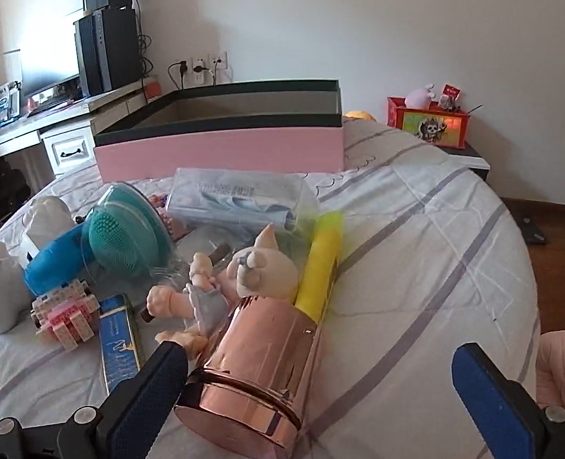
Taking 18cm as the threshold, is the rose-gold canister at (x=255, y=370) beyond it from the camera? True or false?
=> False
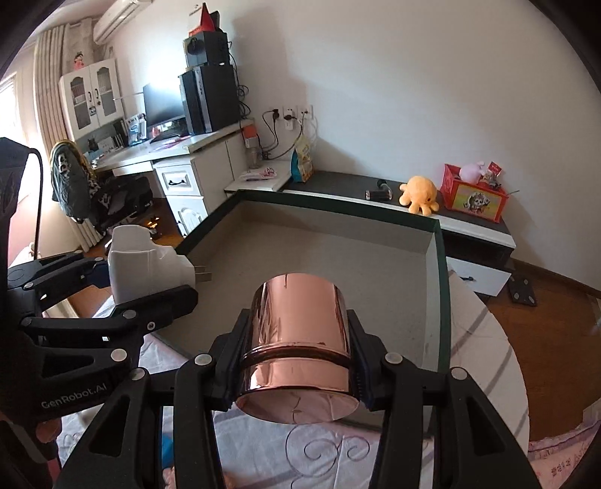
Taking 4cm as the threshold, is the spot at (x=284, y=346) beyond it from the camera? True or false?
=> True
